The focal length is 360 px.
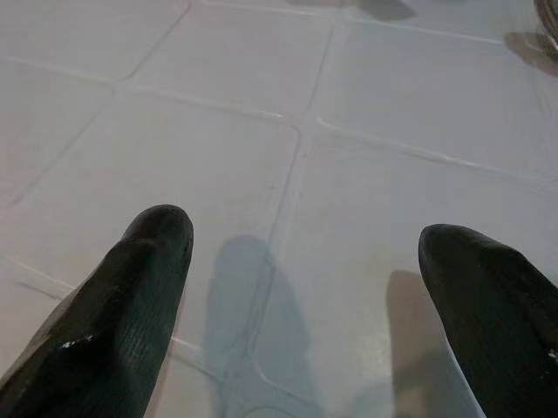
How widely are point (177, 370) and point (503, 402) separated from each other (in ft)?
0.259

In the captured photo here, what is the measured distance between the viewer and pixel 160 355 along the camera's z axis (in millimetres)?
79

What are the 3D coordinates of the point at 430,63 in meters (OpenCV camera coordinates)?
(0.079, -0.076, 0.185)

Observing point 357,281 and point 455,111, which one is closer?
point 357,281

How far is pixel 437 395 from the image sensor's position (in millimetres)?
93

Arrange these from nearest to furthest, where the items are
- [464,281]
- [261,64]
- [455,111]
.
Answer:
1. [464,281]
2. [455,111]
3. [261,64]

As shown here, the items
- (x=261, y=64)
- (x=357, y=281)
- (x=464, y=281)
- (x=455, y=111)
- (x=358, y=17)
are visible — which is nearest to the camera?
(x=464, y=281)

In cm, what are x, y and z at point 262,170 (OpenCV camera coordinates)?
(-0.8, -1.5, 14.5)

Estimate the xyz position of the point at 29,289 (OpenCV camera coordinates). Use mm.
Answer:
(-84, 27, 116)

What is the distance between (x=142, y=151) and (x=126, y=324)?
0.359 ft

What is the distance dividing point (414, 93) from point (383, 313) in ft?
0.371

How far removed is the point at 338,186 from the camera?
0.137 metres

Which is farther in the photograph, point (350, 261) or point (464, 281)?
point (350, 261)

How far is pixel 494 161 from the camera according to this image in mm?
142

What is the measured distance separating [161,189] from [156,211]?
0.171ft

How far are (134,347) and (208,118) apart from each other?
0.122 m

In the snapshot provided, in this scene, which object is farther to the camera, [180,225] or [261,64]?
[261,64]

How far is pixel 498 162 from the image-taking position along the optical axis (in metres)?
0.142

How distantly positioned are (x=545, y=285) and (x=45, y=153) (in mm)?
184

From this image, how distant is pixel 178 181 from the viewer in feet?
0.468

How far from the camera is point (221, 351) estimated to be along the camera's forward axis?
0.333 feet

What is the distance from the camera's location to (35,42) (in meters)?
0.219

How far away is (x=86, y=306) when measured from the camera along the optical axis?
0.060 metres
